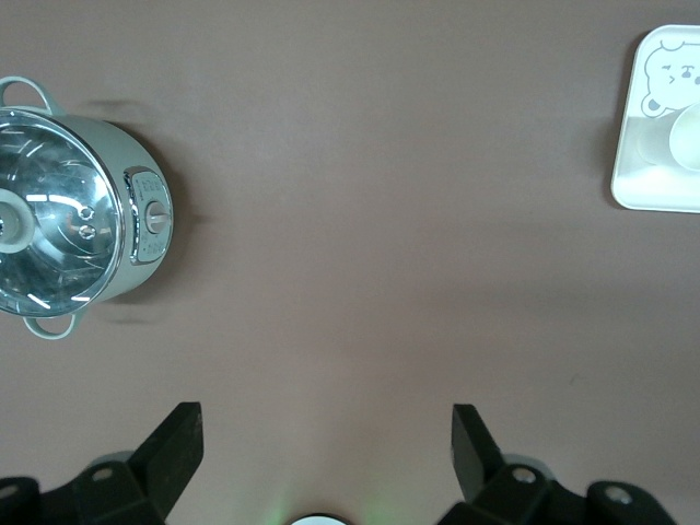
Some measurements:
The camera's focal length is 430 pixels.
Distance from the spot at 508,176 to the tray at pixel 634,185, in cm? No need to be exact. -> 16 cm.
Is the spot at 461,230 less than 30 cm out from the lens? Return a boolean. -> False
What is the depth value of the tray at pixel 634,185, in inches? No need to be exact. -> 22 in.
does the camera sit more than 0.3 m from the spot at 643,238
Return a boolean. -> True
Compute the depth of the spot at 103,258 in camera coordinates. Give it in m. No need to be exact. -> 0.53 m.
